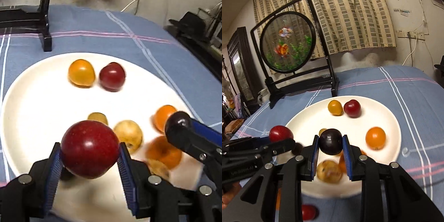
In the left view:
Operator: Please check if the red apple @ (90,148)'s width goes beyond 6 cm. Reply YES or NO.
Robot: NO
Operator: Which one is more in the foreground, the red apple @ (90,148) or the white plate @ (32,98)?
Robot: the red apple
